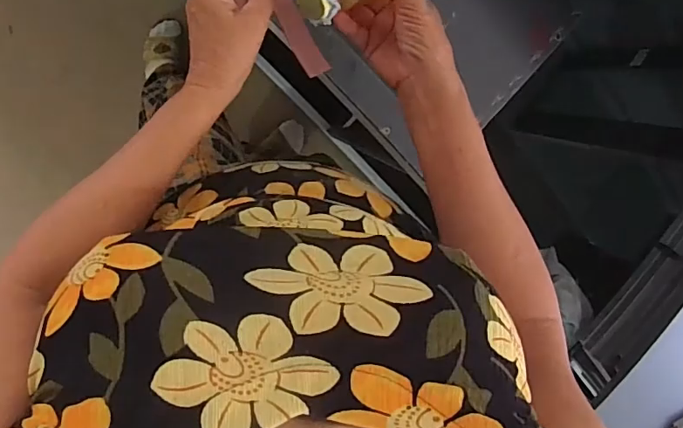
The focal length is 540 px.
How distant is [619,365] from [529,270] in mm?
333

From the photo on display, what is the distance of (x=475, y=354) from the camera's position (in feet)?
0.823

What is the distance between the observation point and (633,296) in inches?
25.37

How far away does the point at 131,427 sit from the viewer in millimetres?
185

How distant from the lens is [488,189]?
408 mm

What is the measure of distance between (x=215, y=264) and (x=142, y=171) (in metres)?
0.149

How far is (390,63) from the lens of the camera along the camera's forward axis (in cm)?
43.7

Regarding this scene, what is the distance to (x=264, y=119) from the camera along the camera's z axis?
4.027 ft

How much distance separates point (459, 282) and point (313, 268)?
0.078 meters

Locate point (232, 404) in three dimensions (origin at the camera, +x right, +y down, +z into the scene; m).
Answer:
(-0.042, 0.076, 0.203)

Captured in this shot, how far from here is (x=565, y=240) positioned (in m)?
1.527

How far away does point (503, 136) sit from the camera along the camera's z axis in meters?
1.513

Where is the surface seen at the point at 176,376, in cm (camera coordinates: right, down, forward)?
(-6.6, 6.7, 20.6)

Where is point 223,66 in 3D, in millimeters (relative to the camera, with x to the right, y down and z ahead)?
(-88, -112, 392)

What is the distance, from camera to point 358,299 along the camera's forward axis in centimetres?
26.3
